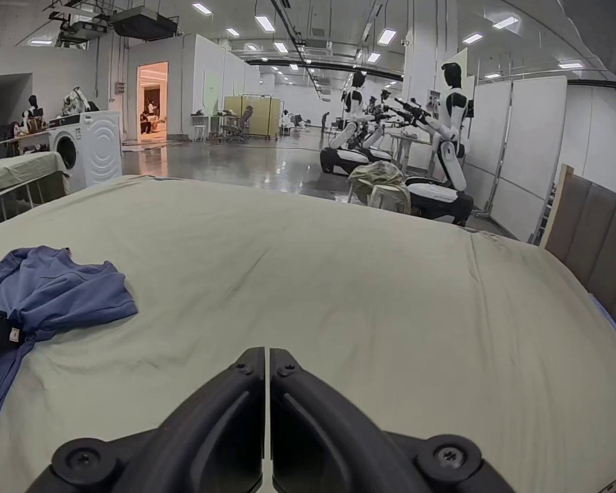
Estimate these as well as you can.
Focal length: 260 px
(1) Could you tell me how far apart pixel column 296, row 237 and pixel column 478, row 250 really are?
a) 6 feet
b) 2 feet
c) 3 feet
Solution: b
(2) Guess how far pixel column 107, row 75 is from the lens.
a) 3 feet
b) 5 feet
c) 9 feet
d) 15 feet
Solution: d
(3) What's the distance to pixel column 341, row 168 from the camera position?
a) 13 feet
b) 26 feet
Solution: a
(4) Give the depth of pixel column 299, row 196 relative to the camera.
a) 3 feet
b) 1 foot
c) 2 feet
d) 6 feet
Solution: a
(5) So how far away from us is pixel column 162, row 32 in this picture?
a) 28 feet
b) 15 feet
c) 51 feet
Solution: b
(6) How much distance separates the camera from pixel column 310, row 34?
a) 6 feet
b) 21 feet
c) 11 feet
Solution: b
